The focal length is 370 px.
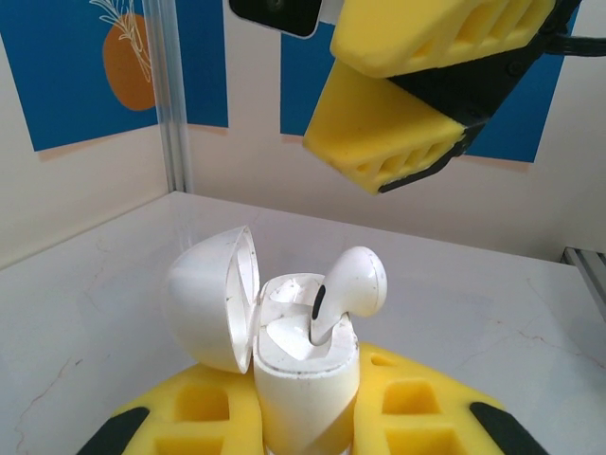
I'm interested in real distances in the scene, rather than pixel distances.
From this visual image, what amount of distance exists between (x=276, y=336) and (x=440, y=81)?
126 millimetres

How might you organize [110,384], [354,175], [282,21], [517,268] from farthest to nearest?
[517,268] → [110,384] → [282,21] → [354,175]

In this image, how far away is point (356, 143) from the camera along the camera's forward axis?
11.4cm

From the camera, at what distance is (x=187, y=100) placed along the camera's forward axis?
2.408 feet

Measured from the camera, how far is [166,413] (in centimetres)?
6.3

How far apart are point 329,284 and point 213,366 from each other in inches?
1.08

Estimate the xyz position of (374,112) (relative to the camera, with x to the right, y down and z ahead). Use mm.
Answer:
(24, -39, 126)

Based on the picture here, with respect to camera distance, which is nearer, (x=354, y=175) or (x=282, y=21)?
(x=354, y=175)

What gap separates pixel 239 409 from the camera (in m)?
0.063

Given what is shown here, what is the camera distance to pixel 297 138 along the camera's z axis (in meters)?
0.679

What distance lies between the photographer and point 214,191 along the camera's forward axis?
79.2 cm

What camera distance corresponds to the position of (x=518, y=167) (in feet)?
1.844

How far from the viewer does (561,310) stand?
1.409 feet

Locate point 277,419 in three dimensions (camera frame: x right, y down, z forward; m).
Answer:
(-0.005, 0.034, 0.065)

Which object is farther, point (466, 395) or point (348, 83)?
point (348, 83)

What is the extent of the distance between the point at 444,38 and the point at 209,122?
2.313 feet

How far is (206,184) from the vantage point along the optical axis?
79.3cm

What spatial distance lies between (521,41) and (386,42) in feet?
0.163

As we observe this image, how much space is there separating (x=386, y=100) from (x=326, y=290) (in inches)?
3.34

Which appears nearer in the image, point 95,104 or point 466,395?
point 466,395

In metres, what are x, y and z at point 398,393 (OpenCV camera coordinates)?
(0.018, 0.032, 0.071)

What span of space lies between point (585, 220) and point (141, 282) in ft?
2.092

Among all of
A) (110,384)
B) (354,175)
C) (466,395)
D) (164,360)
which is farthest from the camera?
(164,360)
